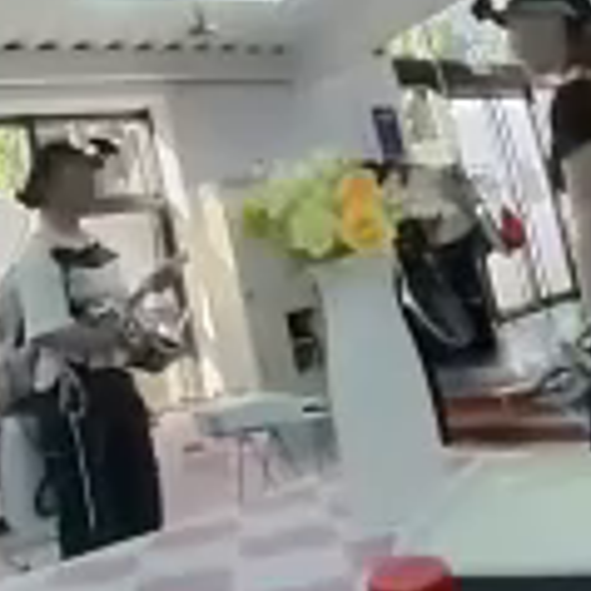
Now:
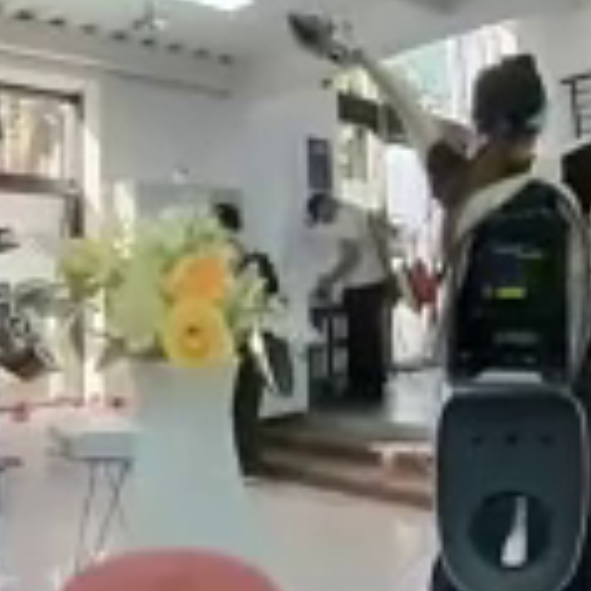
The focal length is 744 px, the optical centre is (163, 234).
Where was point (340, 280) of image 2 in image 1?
[429, 239]
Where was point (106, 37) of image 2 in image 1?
[163, 50]
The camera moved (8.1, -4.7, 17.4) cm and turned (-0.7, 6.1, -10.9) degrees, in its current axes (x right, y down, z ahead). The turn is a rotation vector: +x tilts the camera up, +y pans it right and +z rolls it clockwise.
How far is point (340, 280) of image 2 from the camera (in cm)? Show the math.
Same point in image 1: (429, 239)
Lens distortion: too large to triangulate
Estimated depth ≈ 561.5 cm
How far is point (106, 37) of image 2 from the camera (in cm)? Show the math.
Same point in image 1: (163, 50)
Lens distortion: small
With the camera's turn undone = (163, 50) rotated by (0.7, -6.1, 10.9) degrees = (120, 36)
Disparity in x = 120 - 106 = 14 px
Pixels from centre = 120 - 163 = -43 px
Depth = (focal length × move right - pixels from centre × move ahead) / disparity = (744 × 8.1 - (-43) × 17.4) / 14 = (6026.4 - (-748.2)) / 14 = 6774.6 / 14 = 483.9 cm
